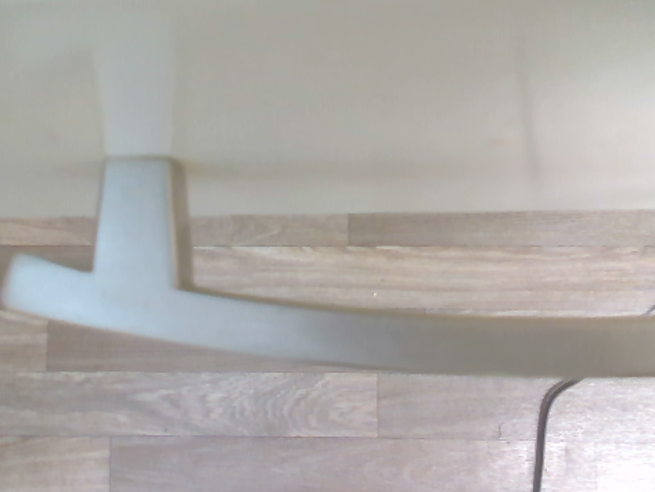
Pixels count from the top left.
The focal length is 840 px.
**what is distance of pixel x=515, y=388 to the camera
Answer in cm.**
It's 85.9 centimetres away.

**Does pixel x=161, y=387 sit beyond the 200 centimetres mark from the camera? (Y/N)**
N.

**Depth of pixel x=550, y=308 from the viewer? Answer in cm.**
It's 86.4 centimetres away.

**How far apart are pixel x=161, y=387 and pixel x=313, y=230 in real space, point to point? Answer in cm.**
Approximately 22.6 centimetres.

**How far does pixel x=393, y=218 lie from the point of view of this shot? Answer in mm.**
It's 873 millimetres away.

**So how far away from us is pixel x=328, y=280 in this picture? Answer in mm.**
Close to 870 millimetres.

